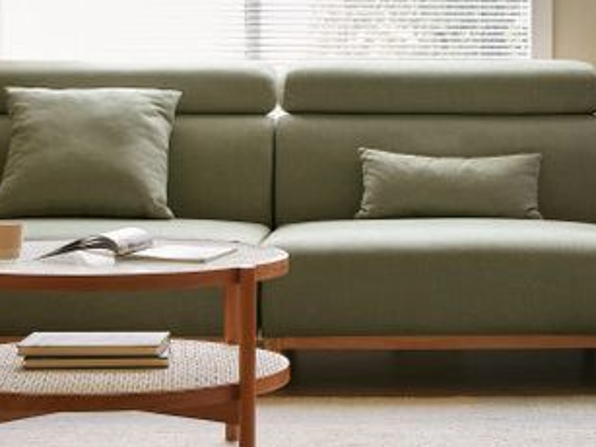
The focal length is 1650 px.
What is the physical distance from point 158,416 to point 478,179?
50.4 inches

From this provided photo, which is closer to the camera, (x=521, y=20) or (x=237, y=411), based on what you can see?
(x=237, y=411)

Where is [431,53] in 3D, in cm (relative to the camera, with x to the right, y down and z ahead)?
(46, -59, 572)

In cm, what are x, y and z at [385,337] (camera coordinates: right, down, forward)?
(23, 30, 444)

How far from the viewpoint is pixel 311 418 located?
4.12 m

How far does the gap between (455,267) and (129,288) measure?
133 cm

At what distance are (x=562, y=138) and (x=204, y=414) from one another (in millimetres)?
2027

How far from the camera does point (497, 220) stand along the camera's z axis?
4.79 metres

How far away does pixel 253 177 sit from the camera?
202 inches

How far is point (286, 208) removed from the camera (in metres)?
5.12

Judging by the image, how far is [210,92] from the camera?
17.2 ft

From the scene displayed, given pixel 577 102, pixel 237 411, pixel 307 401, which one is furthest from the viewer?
pixel 577 102

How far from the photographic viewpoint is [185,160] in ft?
16.9

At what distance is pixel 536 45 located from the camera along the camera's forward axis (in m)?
5.64

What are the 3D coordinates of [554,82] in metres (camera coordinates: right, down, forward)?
(0.81, -0.44, 5.15)

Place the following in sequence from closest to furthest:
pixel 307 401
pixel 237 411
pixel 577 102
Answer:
1. pixel 237 411
2. pixel 307 401
3. pixel 577 102

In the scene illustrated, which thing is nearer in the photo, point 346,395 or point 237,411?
point 237,411

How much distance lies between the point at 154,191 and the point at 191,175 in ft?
0.75

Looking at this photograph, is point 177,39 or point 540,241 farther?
point 177,39

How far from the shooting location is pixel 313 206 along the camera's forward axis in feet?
16.7

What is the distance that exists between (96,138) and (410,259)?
1110mm

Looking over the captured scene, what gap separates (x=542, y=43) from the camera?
222 inches

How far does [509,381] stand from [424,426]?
696mm
